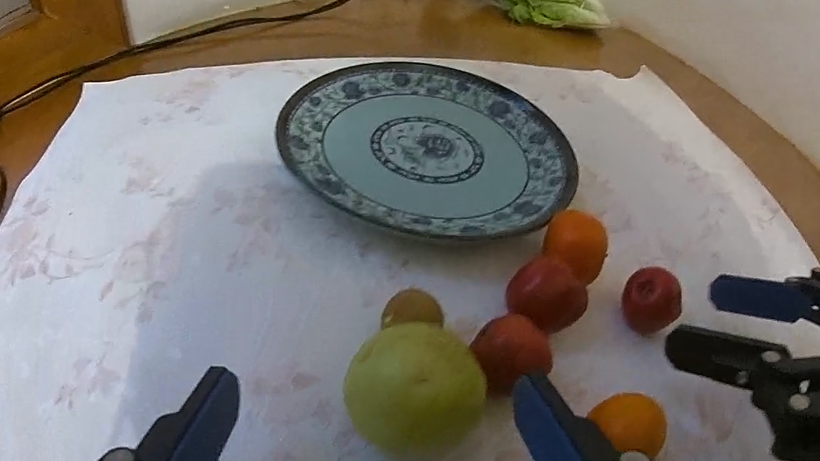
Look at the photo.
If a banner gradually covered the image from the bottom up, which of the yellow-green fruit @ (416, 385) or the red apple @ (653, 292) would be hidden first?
the yellow-green fruit
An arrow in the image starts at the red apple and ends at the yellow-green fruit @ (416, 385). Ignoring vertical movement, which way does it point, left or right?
left
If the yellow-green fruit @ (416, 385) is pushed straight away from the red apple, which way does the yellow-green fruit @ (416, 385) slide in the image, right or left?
left
